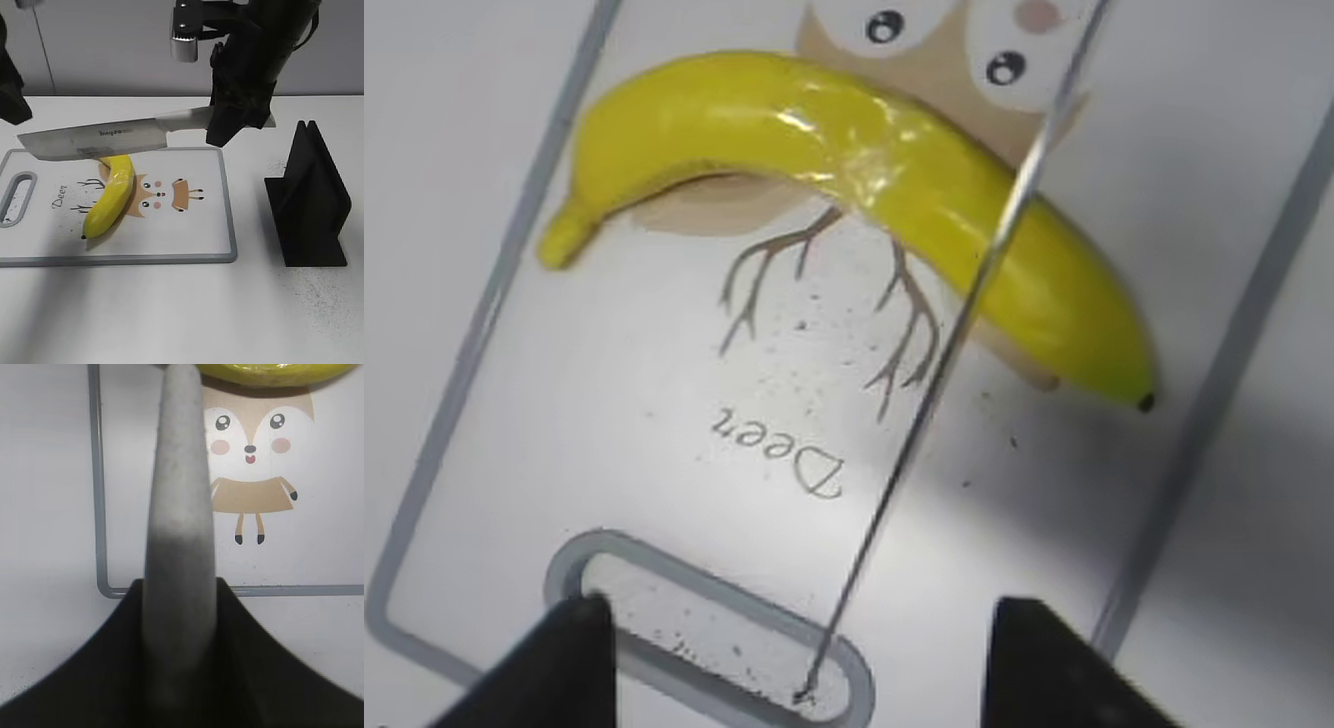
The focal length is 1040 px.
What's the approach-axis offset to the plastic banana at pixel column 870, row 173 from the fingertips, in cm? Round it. 18 cm.
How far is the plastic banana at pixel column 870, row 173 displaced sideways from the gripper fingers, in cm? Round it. Right 2 cm.
